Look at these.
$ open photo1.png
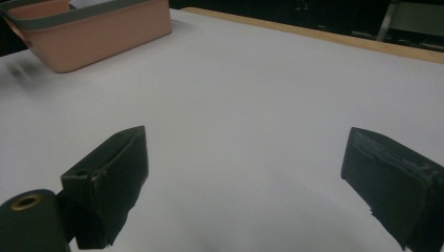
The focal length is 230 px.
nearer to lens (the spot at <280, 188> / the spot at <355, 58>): spot at <280, 188>
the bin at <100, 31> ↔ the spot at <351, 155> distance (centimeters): 42
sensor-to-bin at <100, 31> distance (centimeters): 38
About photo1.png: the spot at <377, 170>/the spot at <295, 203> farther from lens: spot at <295, 203>
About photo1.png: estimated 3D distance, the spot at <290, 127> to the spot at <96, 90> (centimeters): 27
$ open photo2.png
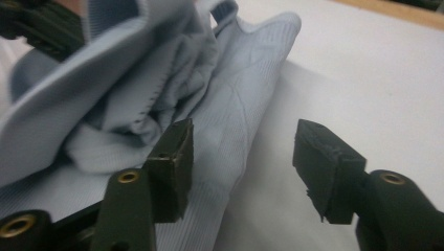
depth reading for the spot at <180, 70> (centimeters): 17
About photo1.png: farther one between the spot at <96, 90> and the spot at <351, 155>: spot at <96, 90>
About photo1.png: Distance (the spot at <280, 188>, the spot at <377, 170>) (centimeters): 13
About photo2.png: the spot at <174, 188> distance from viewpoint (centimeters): 8
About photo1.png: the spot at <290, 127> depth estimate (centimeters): 24
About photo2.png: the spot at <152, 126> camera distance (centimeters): 16
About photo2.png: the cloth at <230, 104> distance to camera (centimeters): 18
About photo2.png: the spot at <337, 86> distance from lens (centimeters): 22
